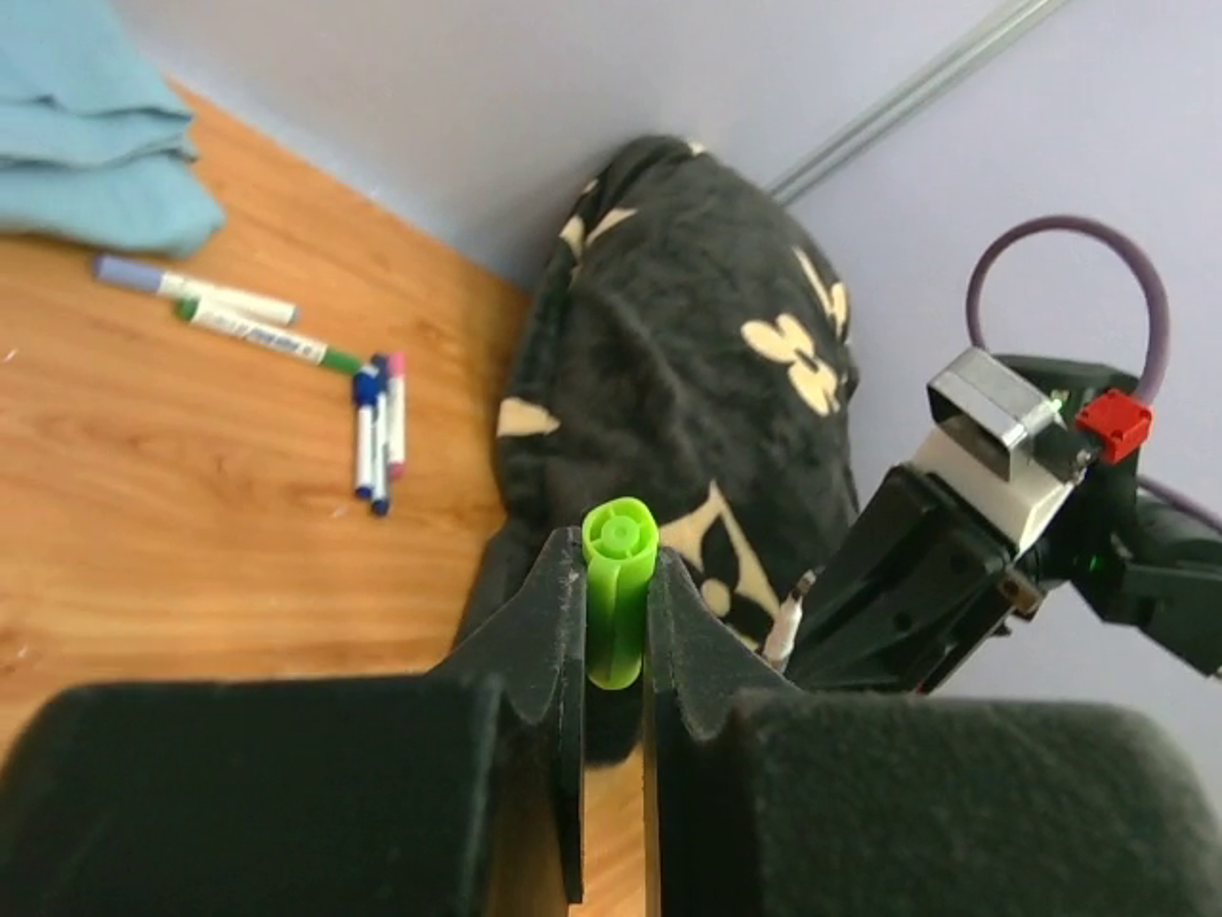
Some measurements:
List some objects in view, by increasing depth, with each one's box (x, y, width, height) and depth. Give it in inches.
- purple marker: [94, 254, 204, 71]; 14.6 in
- light blue cloth: [0, 0, 223, 254]; 14.8 in
- blue marker: [370, 353, 21, 163]; 17.5 in
- blue marker: [353, 369, 25, 132]; 19.5 in
- pink marker: [388, 352, 19, 128]; 21.3 in
- black floral pillow: [462, 138, 395, 510]; 23.5 in

